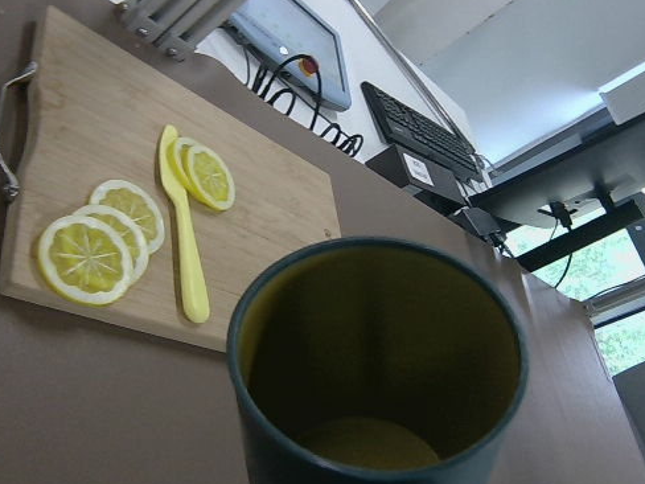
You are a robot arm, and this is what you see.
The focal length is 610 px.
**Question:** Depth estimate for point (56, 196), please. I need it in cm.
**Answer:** approximately 38.9 centimetres

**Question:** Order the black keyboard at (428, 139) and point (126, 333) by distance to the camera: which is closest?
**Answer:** point (126, 333)

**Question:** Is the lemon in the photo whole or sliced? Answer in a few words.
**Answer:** Sliced

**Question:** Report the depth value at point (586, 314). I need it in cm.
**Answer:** approximately 141.3 centimetres

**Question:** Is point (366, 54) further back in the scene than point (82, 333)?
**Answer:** yep

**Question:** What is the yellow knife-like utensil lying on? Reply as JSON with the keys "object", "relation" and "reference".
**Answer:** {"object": "yellow knife-like utensil", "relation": "on", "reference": "wooden cutting board"}

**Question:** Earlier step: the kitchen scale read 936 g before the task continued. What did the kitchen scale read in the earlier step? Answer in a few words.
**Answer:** 936 g

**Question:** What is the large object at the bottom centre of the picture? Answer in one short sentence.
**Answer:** It is a dark green cup-like container with an open top.

